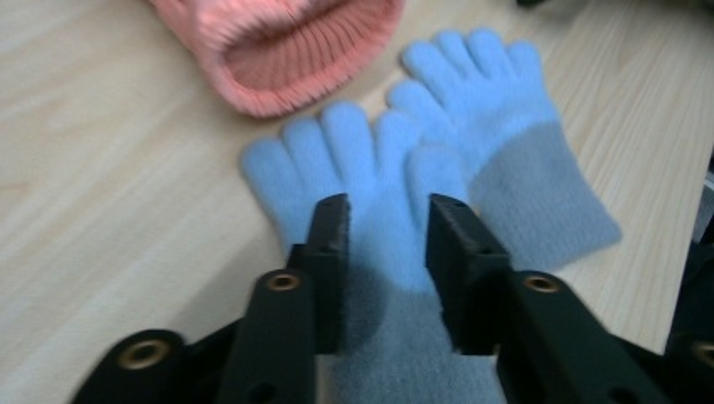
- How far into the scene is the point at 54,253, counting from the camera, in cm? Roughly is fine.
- roughly 12 cm
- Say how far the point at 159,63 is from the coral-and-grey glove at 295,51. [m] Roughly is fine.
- roughly 0.06 m
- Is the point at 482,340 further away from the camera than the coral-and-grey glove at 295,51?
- no
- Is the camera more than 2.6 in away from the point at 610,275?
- yes
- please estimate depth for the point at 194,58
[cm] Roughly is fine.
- roughly 16 cm
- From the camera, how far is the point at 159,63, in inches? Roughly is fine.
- roughly 6 in
